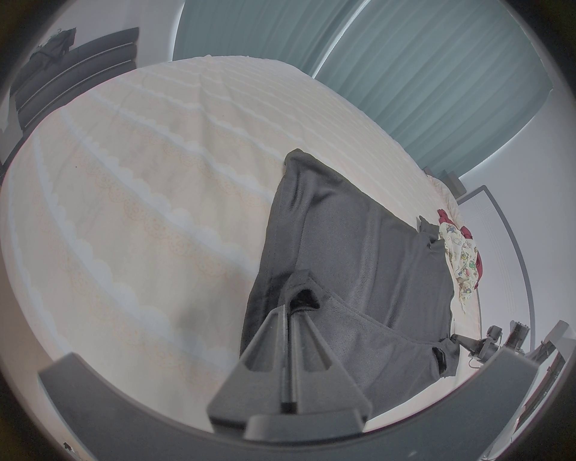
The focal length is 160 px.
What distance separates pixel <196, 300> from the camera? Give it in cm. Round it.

10

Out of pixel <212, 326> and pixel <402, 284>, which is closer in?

pixel <212, 326>

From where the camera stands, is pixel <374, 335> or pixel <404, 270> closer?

pixel <374, 335>

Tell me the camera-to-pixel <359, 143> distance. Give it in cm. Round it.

42

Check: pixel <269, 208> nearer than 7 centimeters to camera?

No.

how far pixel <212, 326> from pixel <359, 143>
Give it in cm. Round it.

54

